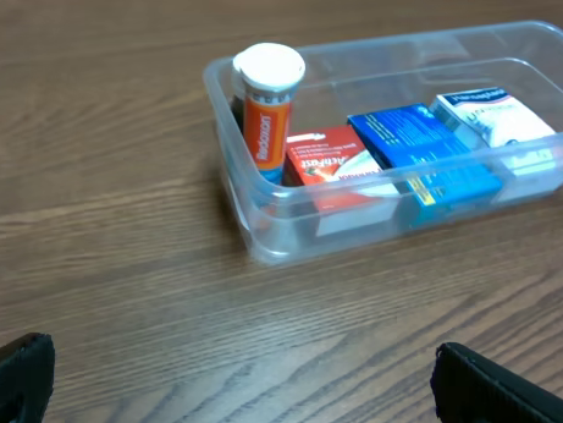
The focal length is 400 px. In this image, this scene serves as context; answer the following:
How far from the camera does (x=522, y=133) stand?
1.162 feet

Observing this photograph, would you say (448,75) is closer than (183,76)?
Yes

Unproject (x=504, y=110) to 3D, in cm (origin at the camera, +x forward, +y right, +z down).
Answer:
(37.1, 19.6, -8.9)

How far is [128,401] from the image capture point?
229mm

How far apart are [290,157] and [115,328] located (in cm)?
18.1

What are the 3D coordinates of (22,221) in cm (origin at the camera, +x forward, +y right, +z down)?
(28.9, -20.2, 0.8)

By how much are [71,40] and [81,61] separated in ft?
0.15

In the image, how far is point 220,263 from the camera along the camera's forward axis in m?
0.29

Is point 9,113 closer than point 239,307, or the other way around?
point 239,307

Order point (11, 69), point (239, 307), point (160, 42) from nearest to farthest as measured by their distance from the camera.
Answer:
1. point (239, 307)
2. point (11, 69)
3. point (160, 42)

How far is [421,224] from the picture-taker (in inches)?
13.02

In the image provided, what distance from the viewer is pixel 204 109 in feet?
1.30

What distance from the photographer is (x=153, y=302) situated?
268 mm

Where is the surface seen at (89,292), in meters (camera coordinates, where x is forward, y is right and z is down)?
(0.264, -0.134, 0.057)

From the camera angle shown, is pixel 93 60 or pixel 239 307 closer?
pixel 239 307

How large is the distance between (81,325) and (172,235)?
92 mm

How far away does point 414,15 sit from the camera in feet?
1.88

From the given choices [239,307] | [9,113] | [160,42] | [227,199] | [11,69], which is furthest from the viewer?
[160,42]

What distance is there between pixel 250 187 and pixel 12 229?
0.20 meters

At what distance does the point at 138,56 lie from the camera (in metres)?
0.43

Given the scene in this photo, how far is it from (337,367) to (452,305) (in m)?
0.10

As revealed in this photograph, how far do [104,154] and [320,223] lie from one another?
0.21 meters

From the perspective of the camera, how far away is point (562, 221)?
1.220 feet
